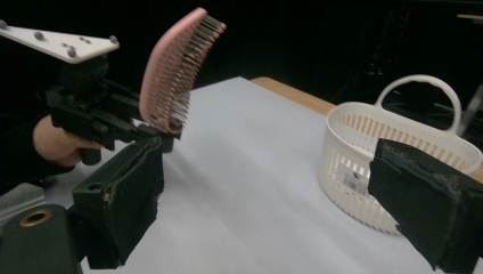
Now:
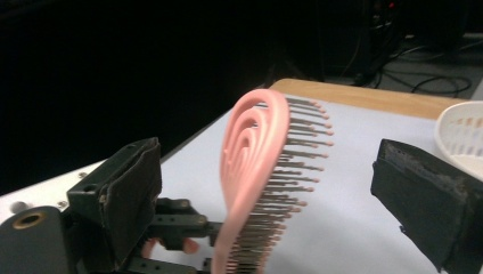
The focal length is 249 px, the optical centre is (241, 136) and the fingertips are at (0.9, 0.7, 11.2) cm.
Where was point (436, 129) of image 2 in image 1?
[327, 119]
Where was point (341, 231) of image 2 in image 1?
[252, 174]
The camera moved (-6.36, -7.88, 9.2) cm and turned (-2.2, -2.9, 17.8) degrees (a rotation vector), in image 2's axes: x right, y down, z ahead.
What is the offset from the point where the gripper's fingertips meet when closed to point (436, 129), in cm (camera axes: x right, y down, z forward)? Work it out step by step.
Same point in image 1: (327, 119)
Lens distortion: small
Without the rotation = (327, 119) rotated by (2.2, 2.9, -17.8) degrees = (331, 81)
Shift in x = 331 - 436 = -105 px
Pixels from centre = 331 - 241 = 90 px
Depth = (focal length * move right - pixels from centre * move ahead) / shift = (249 * (-6.36) - 90 * 9.2) / (-105) = (-1583.64 - 828) / (-105) = -2411.64 / (-105) = 23.0 cm
Right of the camera ~ 18.3 cm
Down from the camera ~ -0.7 cm
Offset = (right, down, depth) - fingertips = (18.3, -0.7, 23.0) - (0.9, 0.7, 11.2) = (17.4, -1.4, 11.8) cm
Between the fingers? no
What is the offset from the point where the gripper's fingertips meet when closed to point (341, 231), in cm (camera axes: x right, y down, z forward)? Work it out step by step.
Same point in image 1: (252, 174)
Lens distortion: small
Without the rotation = (252, 174) rotated by (2.2, 2.9, -17.8) degrees = (274, 157)
Shift in y = 157 - 231 = -74 px
Pixels from centre = 157 - 136 = 21 px
Depth = (focal length * move down - pixels from centre * move ahead) / shift = (249 * (-7.88) - 21 * 9.2) / (-74) = (-1962.12 - 193.2) / (-74) = -2155.32 / (-74) = 29.1 cm
Right of the camera = (x - centre x) * depth / focal length = (341 - 241) * 29.1 / 249 = 11.7 cm
Down from the camera = (y - centre y) * depth / focal length = (231 - 136) * 29.1 / 249 = 11.1 cm
Offset = (right, down, depth) - fingertips = (11.7, 11.1, 29.1) - (0.9, 0.7, 11.2) = (10.8, 10.4, 17.9) cm
Between the fingers? no
